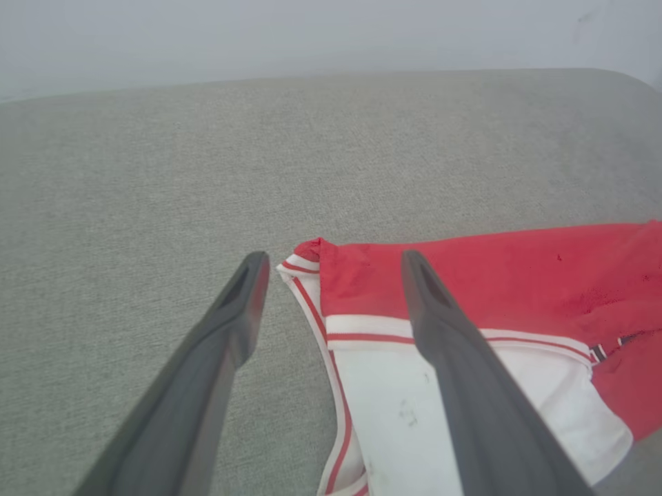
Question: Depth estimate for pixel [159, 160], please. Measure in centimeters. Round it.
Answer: 30

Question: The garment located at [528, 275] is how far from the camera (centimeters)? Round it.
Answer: 25

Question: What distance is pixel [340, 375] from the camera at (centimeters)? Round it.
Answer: 20

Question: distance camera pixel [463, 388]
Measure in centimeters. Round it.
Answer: 7

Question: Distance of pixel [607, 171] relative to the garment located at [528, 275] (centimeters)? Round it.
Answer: 20

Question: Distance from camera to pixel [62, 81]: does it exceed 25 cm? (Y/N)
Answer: Y

